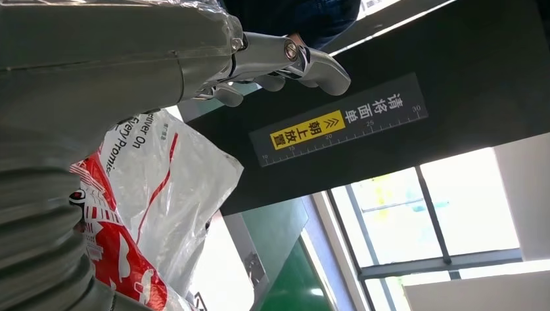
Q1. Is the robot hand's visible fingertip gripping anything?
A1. No, the fingertip that sticks out over the dark surface isn't gripping anything that can be seen.

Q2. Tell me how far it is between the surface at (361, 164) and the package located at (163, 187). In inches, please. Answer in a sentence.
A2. The straight-line distance between the surface at (361, 164) and the package located at (163, 187) is 7.6 inches.

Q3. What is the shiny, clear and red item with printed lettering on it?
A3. It is a plastic package or bag with red and white printing.

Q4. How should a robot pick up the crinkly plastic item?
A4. Grip it gently but securely, since thin plastic can slip, crumple or tear.

